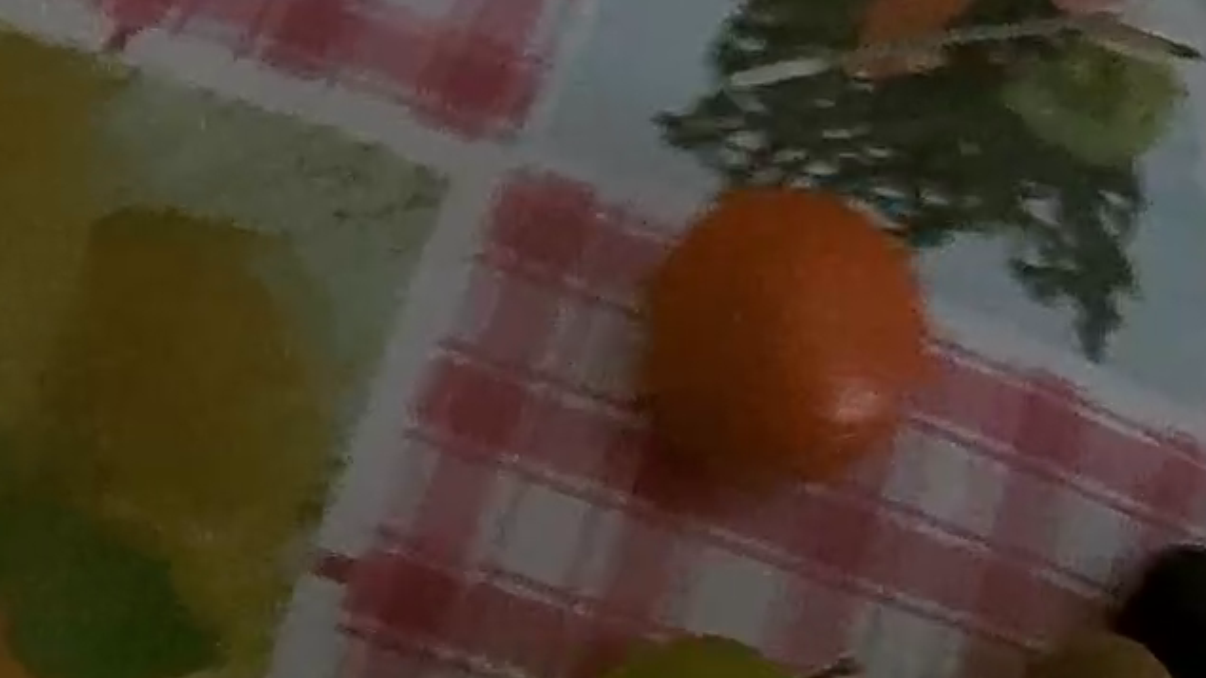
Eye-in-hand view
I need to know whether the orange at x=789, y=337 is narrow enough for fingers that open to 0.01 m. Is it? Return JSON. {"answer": false}
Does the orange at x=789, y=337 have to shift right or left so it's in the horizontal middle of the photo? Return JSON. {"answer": "left"}
